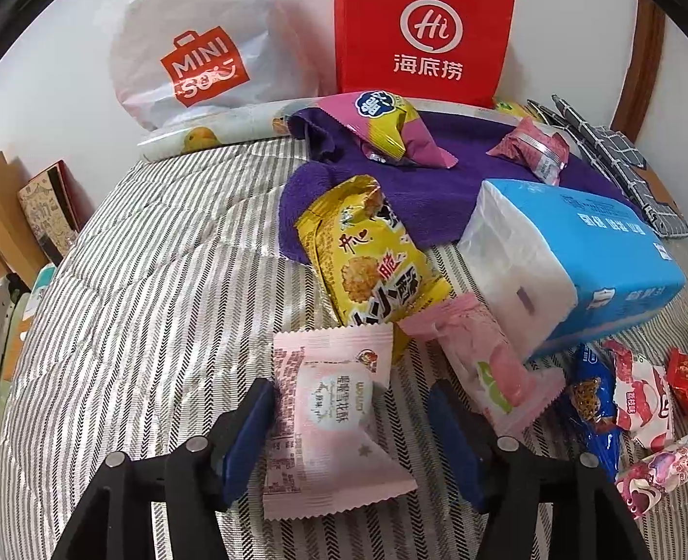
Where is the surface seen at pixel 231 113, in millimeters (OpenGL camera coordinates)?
(-128, 193, -287)

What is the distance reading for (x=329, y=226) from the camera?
0.128 meters

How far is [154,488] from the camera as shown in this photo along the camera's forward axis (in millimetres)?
54

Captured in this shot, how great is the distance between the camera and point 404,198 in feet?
0.509

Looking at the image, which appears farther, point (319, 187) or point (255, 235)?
point (255, 235)

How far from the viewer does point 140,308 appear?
0.493 ft

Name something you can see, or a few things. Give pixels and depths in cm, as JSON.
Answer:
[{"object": "striped bedspread", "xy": [152, 302], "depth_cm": 15.3}, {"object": "pale pink packet", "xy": [330, 421], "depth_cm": 9.2}]

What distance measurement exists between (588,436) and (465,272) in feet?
0.379

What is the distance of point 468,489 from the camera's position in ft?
0.196

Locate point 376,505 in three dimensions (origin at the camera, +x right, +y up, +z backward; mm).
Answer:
(11, -80, -85)

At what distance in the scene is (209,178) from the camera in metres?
0.256

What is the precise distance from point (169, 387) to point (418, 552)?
126 mm

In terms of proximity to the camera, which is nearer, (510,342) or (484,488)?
(484,488)

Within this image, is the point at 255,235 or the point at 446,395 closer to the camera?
the point at 446,395

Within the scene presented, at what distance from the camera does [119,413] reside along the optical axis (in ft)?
0.343

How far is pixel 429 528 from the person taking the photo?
7.8 cm

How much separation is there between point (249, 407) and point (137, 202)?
261mm

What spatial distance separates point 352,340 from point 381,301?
0.067 feet
